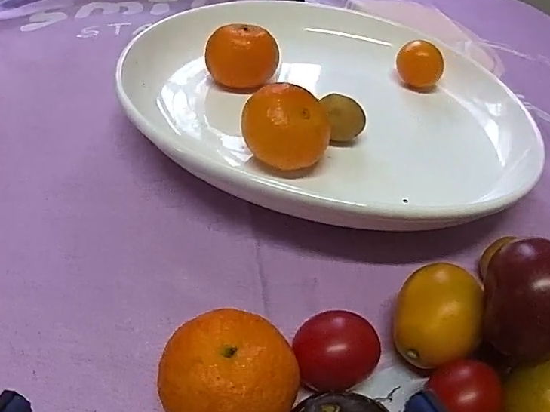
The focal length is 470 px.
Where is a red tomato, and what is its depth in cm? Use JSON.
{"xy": [338, 349], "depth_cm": 14.6}
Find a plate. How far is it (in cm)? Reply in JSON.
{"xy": [456, 152], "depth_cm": 24.5}
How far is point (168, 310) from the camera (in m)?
0.179
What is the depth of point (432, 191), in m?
0.219
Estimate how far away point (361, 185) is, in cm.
21.8
